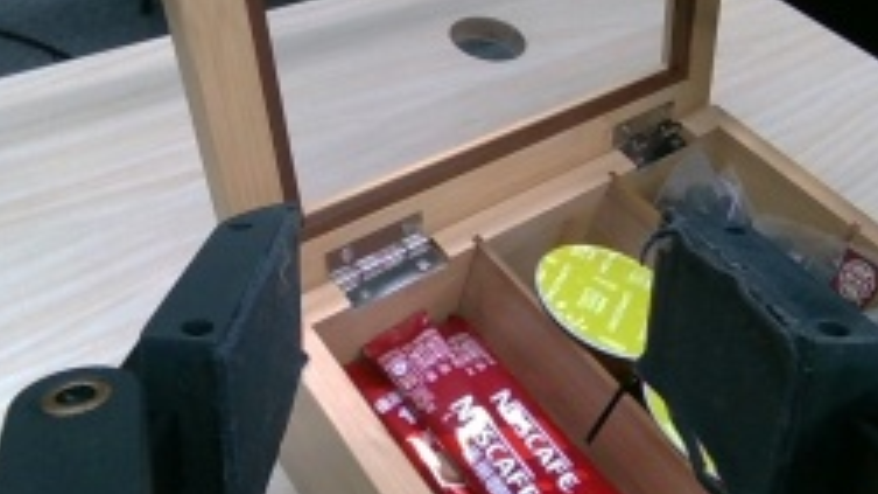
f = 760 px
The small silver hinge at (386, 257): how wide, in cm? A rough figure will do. 2 centimetres or so.
